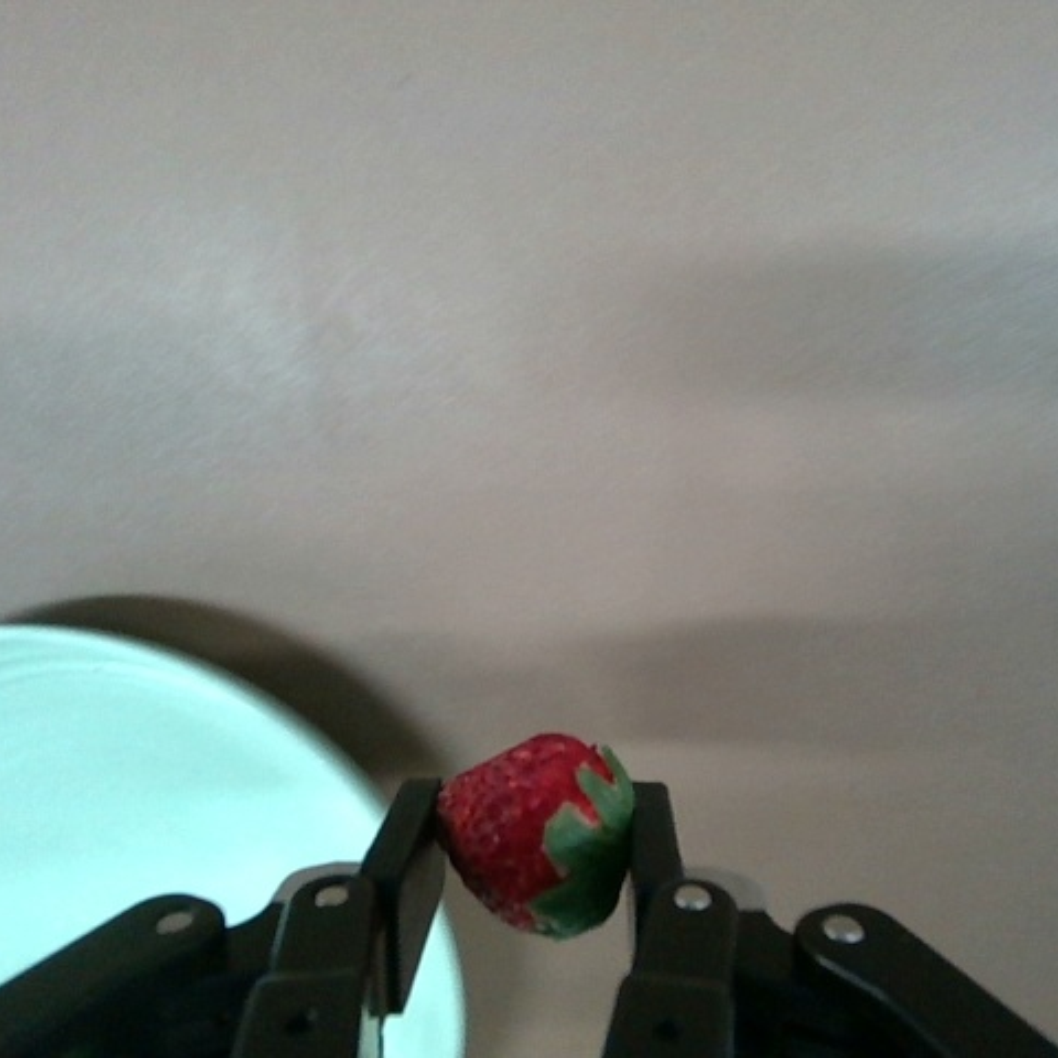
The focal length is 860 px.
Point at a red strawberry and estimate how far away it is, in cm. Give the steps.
Pixel: (532, 834)
Edges: (505, 750), (594, 927)
Size in pixels = sqrt((594 - 505)^2 + (927 - 750)^2) = 198 px
Actual size: about 3.1 cm
Depth = focal length * actual size / size in pixels = 860 * 3.1 / 198 = 13.5 cm
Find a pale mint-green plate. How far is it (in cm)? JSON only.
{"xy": [73, 816], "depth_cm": 23.2}
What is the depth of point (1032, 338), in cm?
19.3
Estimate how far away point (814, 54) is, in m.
0.183
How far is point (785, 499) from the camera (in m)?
0.205
